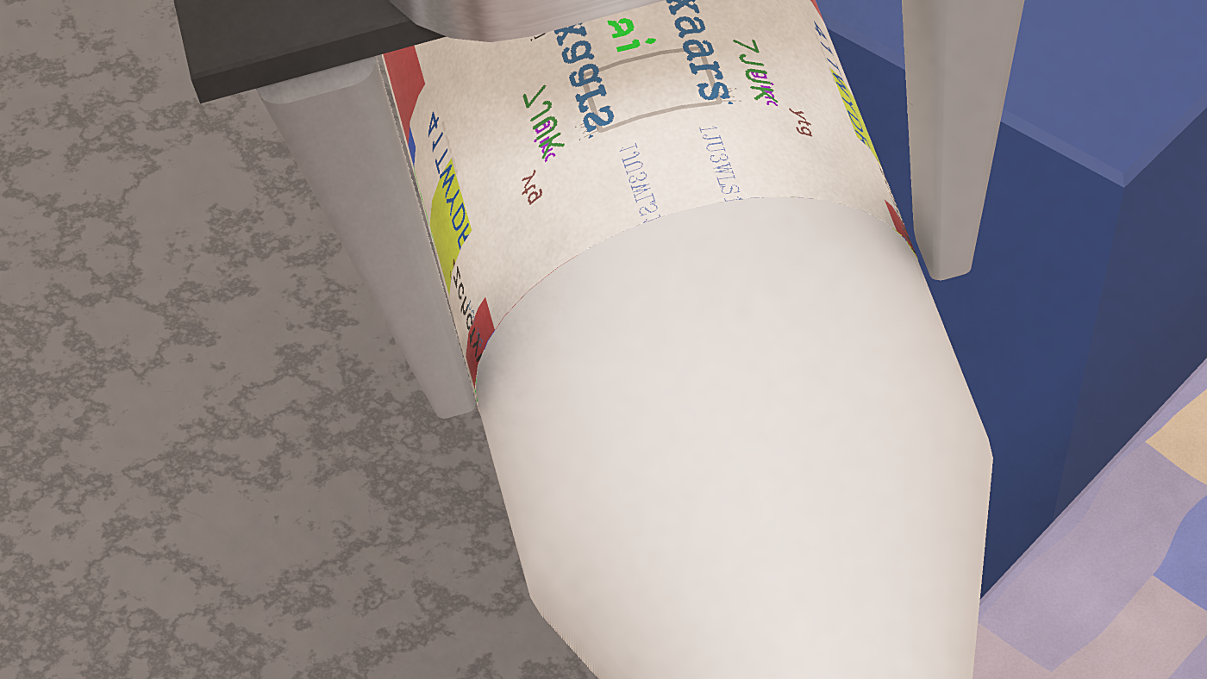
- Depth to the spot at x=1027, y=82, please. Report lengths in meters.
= 1.29
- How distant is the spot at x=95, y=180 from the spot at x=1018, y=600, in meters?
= 1.47
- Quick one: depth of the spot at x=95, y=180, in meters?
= 2.18
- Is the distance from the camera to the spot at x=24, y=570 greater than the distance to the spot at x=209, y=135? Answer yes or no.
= no
